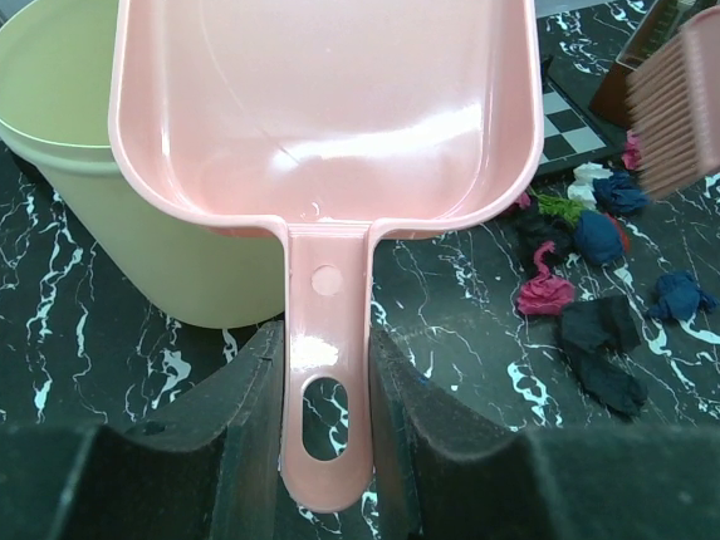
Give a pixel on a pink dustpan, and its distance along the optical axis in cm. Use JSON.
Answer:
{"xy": [324, 98], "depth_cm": 18.3}

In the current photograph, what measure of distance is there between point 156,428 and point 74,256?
1.770ft

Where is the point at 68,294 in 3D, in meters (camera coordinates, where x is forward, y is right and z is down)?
(0.498, -0.306, 0.026)

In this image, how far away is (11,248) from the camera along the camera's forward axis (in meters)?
0.537

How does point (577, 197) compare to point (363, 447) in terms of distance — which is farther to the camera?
point (577, 197)

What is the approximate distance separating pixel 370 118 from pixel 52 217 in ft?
1.725

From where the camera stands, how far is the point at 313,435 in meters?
0.411

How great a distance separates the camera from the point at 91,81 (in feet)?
1.280

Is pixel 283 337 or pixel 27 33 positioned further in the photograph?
pixel 27 33

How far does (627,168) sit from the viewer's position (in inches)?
22.39

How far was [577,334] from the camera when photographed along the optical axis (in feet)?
1.441

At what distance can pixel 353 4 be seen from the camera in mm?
182

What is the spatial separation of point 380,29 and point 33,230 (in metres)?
0.536

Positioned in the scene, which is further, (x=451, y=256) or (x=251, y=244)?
(x=451, y=256)

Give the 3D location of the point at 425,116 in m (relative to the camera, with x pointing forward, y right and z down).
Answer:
(0.184, 0.024, -0.057)

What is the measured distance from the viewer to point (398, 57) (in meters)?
0.183

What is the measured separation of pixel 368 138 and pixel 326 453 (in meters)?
0.298

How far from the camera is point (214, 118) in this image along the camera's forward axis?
7.14 inches
